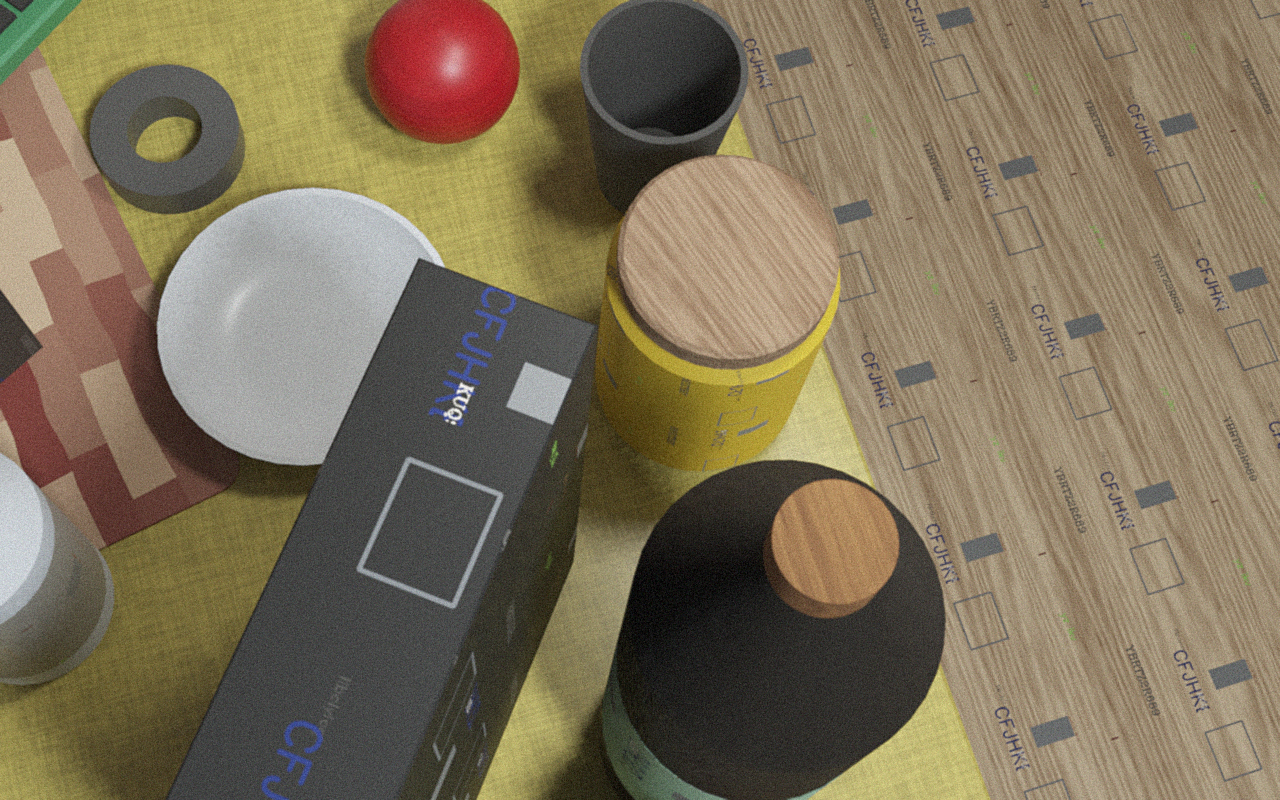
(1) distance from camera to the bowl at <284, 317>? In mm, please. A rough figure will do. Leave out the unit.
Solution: 742
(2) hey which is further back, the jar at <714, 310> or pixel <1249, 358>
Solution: pixel <1249, 358>
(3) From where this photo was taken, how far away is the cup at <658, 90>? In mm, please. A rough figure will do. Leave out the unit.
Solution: 759
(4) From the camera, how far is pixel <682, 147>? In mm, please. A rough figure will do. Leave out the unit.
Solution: 689
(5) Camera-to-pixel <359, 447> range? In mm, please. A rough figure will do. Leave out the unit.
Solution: 453
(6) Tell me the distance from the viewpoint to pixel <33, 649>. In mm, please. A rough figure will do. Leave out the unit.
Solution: 646
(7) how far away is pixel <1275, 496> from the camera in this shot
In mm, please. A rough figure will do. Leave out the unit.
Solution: 1756
